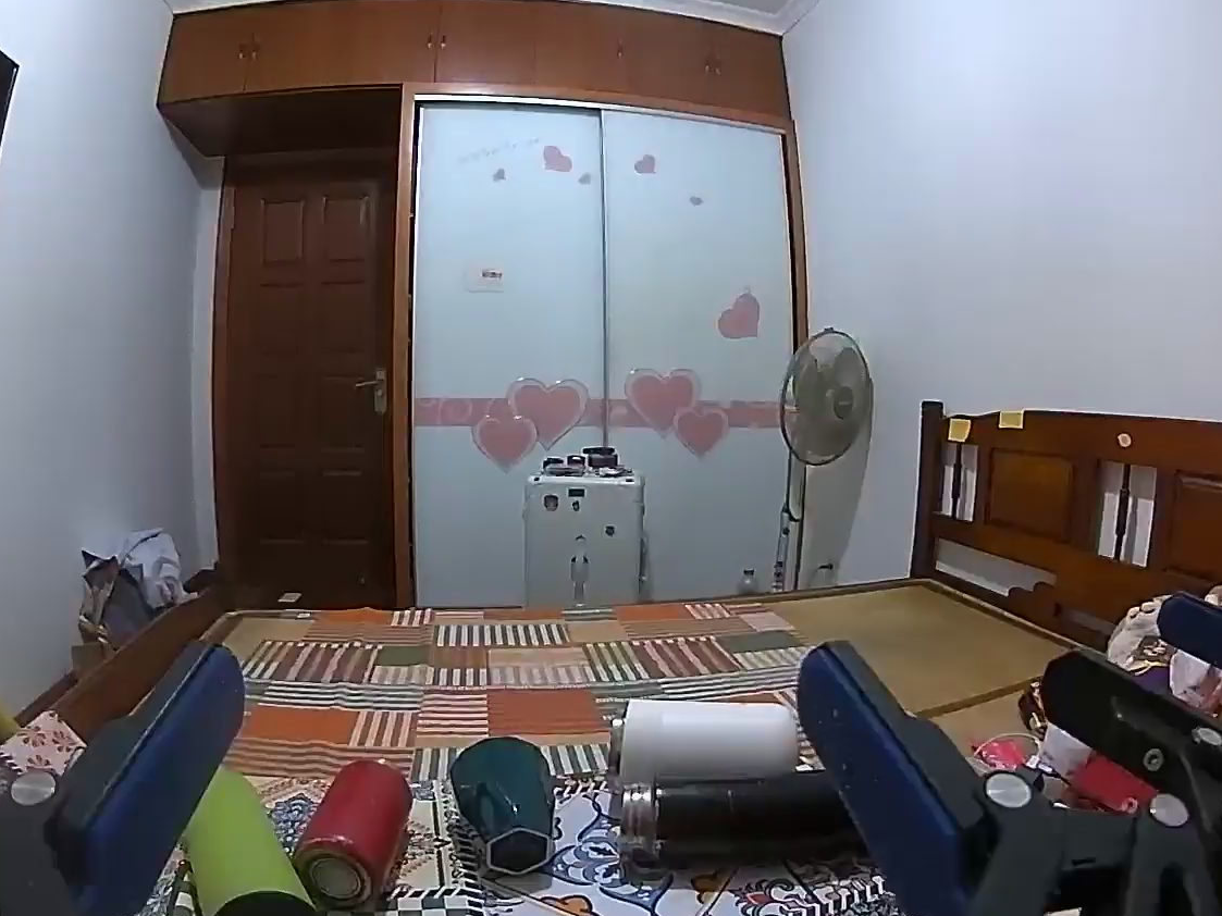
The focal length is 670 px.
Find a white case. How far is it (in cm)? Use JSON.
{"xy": [578, 522], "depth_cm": 202.9}
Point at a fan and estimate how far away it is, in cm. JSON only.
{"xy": [826, 390], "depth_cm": 190.7}
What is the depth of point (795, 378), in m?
1.881
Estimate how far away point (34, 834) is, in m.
0.054
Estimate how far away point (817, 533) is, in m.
2.346
